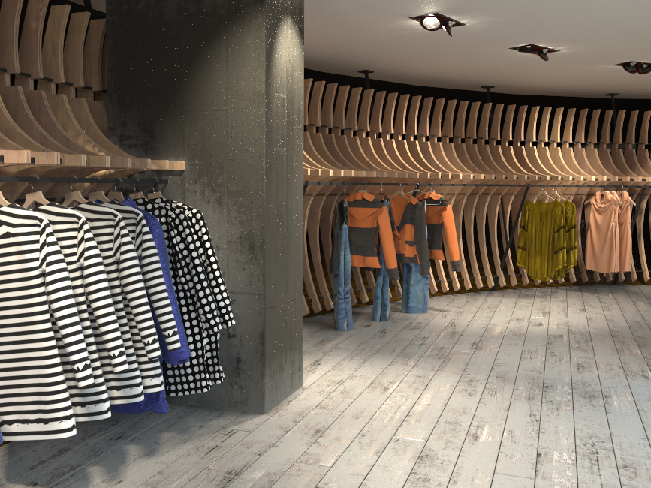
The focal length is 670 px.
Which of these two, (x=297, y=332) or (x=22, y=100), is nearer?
(x=22, y=100)

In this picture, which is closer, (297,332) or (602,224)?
(297,332)

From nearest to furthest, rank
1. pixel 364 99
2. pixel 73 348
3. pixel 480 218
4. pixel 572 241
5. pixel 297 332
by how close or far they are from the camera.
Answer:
pixel 73 348 < pixel 297 332 < pixel 364 99 < pixel 572 241 < pixel 480 218

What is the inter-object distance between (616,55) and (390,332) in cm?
369

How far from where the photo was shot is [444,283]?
27.6 feet

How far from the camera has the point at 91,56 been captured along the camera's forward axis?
4.50 m

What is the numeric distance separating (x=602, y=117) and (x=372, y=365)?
11073mm

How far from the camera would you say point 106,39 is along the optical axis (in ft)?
15.3

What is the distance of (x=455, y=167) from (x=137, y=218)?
569 cm

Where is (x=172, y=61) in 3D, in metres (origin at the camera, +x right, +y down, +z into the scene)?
(-0.95, -1.13, 4.13)

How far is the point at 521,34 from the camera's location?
19.5 feet

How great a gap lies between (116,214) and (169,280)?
0.53 m

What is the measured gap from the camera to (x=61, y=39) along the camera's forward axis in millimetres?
4143

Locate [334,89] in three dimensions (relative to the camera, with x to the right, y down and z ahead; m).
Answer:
(0.10, -1.66, 7.16)

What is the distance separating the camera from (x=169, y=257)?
150 inches

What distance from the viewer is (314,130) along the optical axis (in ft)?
23.4

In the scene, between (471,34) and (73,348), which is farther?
(471,34)

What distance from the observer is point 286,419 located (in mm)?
4037

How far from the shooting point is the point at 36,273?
2849mm

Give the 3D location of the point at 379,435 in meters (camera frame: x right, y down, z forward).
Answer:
(0.31, 1.09, 3.77)

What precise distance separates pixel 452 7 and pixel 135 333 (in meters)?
3.40

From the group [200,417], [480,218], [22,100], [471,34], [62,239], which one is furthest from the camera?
[480,218]

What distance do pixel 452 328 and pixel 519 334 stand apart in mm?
646
